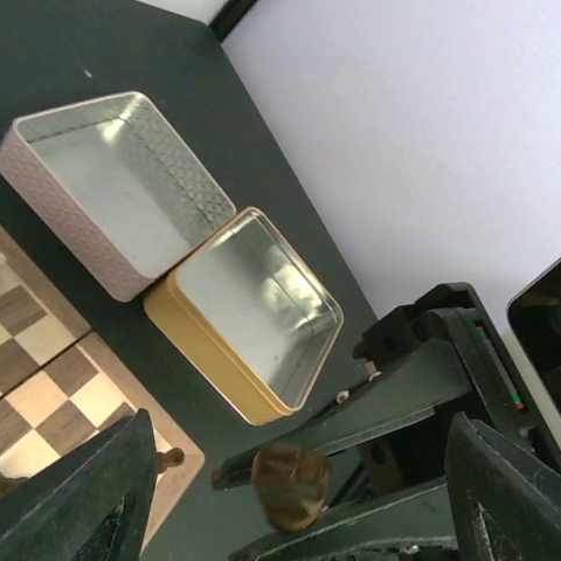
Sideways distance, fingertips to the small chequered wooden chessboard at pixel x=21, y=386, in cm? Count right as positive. -19.3
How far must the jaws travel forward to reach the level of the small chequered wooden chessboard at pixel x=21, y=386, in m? 0.175
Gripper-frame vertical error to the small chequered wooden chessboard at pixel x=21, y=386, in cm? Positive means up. -12.6
